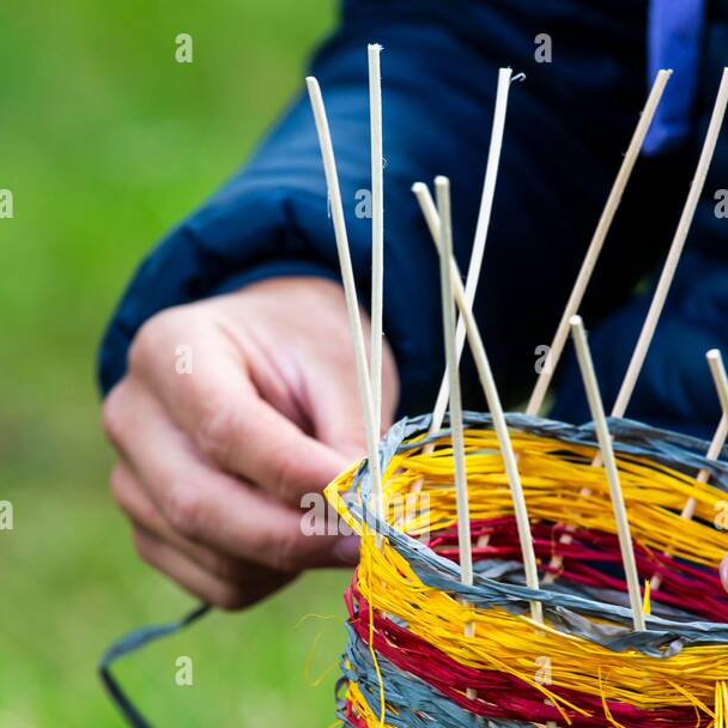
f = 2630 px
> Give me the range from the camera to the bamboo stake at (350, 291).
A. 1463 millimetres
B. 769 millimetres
B. 769 millimetres
